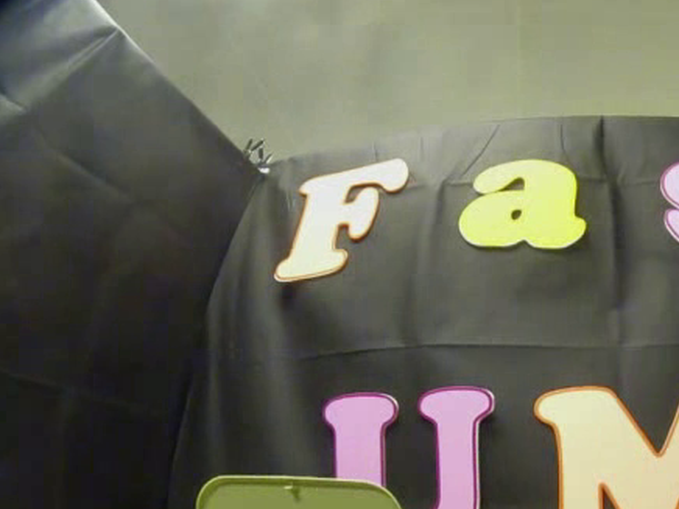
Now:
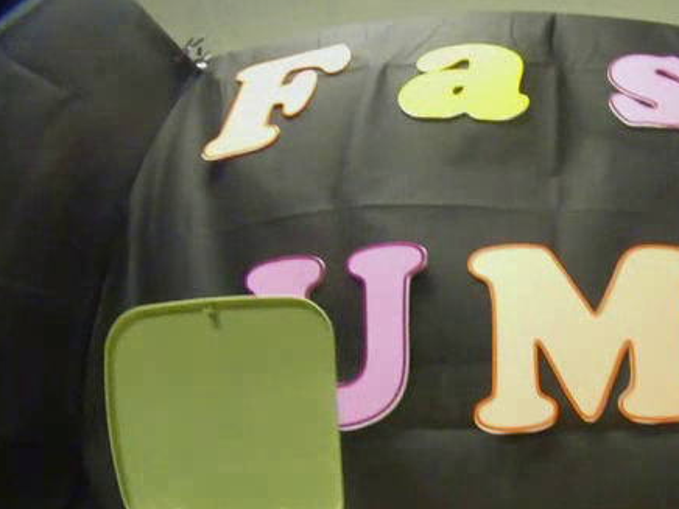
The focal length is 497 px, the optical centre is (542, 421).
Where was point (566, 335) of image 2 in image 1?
[629, 477]
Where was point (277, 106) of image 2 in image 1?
[343, 227]
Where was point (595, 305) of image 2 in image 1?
[658, 446]
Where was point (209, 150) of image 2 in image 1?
[280, 271]
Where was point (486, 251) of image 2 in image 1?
[551, 394]
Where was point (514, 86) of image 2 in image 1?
[570, 208]
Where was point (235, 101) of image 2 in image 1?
[302, 218]
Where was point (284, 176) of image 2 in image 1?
[354, 305]
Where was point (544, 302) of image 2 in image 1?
[608, 445]
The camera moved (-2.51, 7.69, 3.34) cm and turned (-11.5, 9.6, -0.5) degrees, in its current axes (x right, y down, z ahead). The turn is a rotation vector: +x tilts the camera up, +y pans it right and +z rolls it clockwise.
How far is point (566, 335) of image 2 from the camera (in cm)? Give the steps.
Same point in image 1: (629, 477)
Lens distortion: too large to triangulate
Depth ≈ 67.8 cm
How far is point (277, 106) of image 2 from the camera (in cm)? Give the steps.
Same point in image 1: (343, 227)
Lens distortion: too large to triangulate
Depth ≈ 64.6 cm
